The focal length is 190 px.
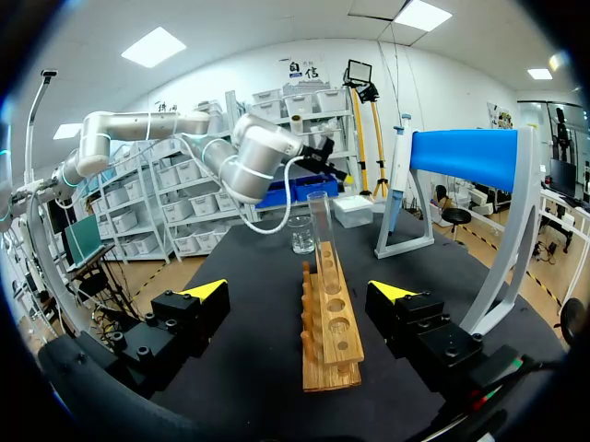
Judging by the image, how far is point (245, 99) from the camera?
207.0cm

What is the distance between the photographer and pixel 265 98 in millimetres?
1703

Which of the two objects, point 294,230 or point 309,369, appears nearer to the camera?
point 309,369

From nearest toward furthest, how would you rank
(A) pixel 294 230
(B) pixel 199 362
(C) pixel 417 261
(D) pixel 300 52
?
(B) pixel 199 362
(C) pixel 417 261
(A) pixel 294 230
(D) pixel 300 52

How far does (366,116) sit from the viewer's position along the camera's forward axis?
2114mm

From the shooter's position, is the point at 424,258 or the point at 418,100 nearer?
the point at 424,258

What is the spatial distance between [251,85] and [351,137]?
143.2cm

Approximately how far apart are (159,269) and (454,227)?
3.393 m

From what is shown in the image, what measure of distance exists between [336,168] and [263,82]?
1.461 metres

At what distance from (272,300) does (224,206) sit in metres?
1.875

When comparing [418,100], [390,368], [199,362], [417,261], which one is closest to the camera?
[390,368]

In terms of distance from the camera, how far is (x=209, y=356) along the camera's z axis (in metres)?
0.219

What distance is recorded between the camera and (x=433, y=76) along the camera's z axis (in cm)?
187.2

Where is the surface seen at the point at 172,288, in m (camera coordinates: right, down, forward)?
(-1.322, 0.763, 1.624)

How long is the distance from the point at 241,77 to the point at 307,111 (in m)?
1.149

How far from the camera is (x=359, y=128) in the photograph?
1.617 m

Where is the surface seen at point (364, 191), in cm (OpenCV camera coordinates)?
(63.8, -24.3, 180.5)

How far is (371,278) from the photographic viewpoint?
0.350m

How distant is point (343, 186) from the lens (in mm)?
1998

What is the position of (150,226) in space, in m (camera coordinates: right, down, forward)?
(-2.072, 0.140, 2.141)

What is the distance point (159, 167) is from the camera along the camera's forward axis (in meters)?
2.179

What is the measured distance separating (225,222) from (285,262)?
2029 millimetres
